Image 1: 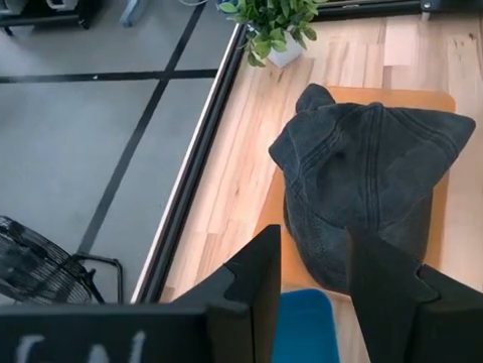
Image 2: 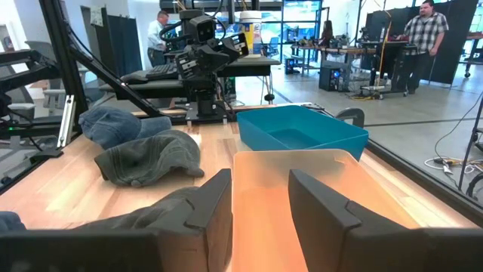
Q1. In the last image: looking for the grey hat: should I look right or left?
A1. left

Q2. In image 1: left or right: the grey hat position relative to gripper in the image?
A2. right

